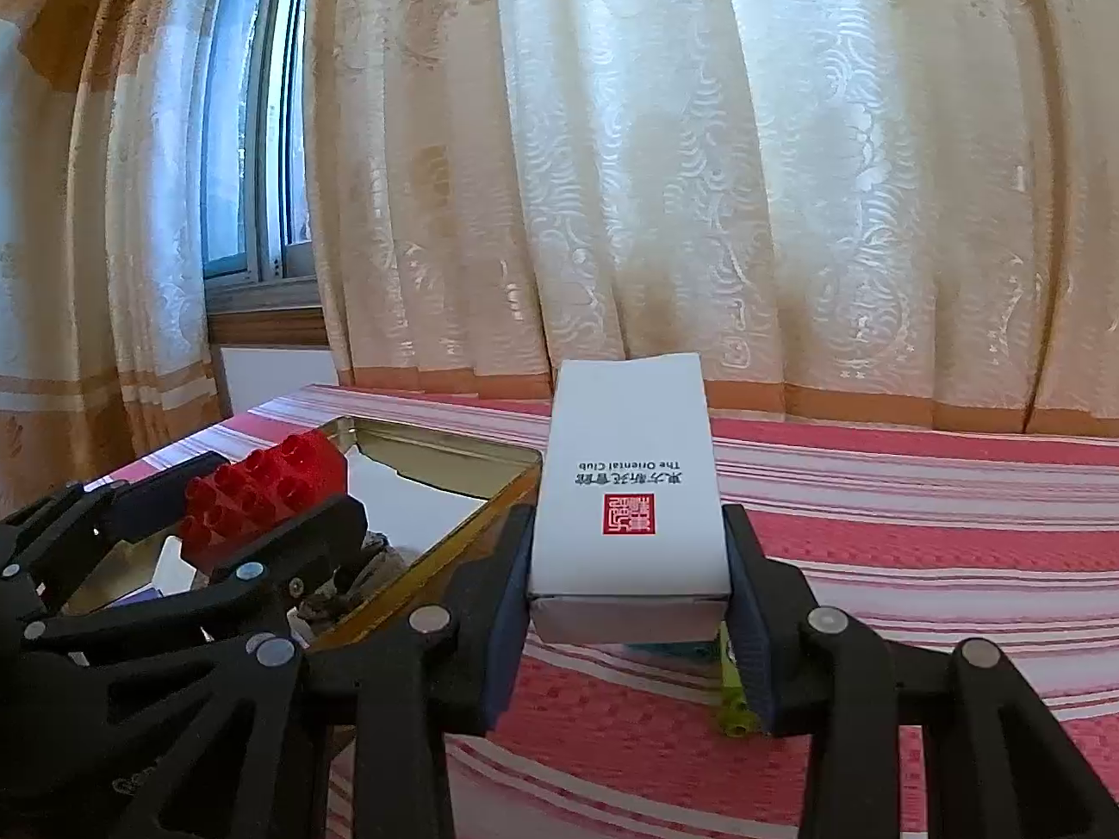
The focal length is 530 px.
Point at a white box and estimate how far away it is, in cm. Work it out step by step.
Position in the image: (629, 477)
Endpoints: (537, 500), (719, 498)
Apparent size = √((719 - 537)² + (500 - 498)²) = 182 px
True size ≈ 4.0 cm
Distance from the camera = focal length × true size / apparent size = 530 × 4.0 / 182 = 11.6 cm
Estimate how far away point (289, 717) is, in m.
0.050
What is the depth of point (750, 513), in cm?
34.2
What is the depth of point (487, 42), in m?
0.457
